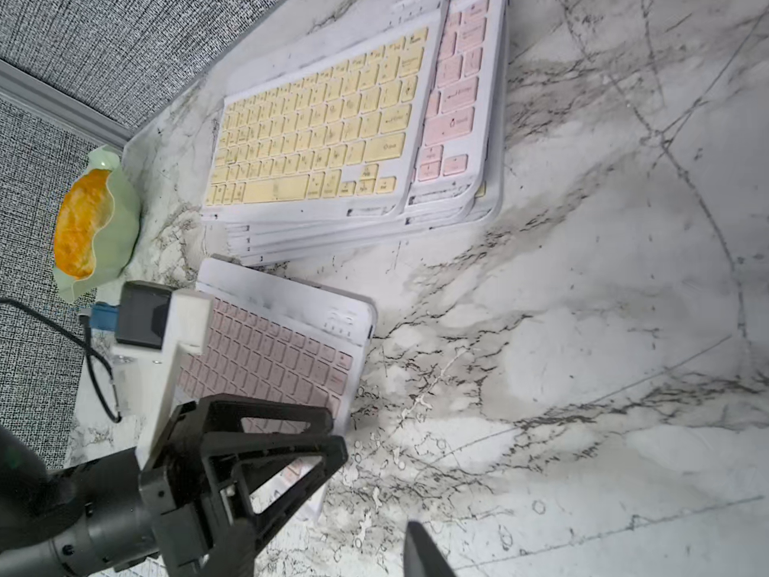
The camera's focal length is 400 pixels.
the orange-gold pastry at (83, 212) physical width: 6.6 cm
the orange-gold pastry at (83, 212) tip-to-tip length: 14.4 cm
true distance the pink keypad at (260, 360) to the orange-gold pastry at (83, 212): 37.5 cm
